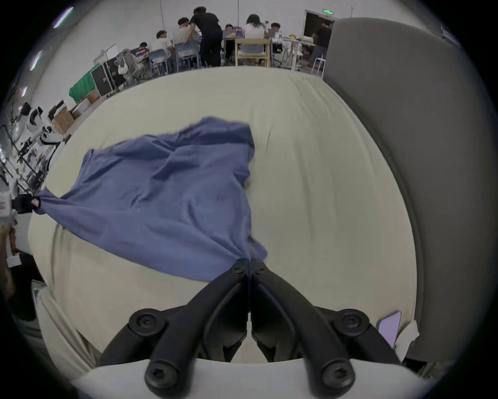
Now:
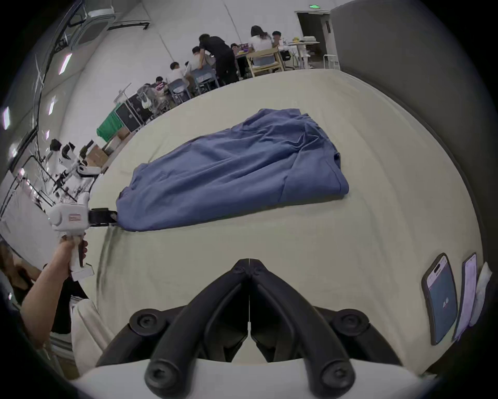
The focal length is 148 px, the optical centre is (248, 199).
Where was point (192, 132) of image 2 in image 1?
[140, 124]
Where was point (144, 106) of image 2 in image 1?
[119, 71]
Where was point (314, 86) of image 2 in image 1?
[281, 91]
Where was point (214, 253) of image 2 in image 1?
[131, 268]
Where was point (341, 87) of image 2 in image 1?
[311, 98]
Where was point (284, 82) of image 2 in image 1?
[253, 80]
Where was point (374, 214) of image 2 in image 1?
[276, 264]
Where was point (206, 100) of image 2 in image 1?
[171, 84]
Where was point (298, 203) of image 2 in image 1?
hidden
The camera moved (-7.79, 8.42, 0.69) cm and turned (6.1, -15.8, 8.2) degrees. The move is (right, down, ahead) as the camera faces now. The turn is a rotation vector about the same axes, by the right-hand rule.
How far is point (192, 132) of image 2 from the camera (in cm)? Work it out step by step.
Same point in image 1: (140, 124)
Lens distortion: too large to triangulate
Estimated depth ≈ 49.8 cm
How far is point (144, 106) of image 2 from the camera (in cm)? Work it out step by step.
Same point in image 1: (119, 71)
Lens distortion: too large to triangulate
Estimated depth ≈ 254.6 cm
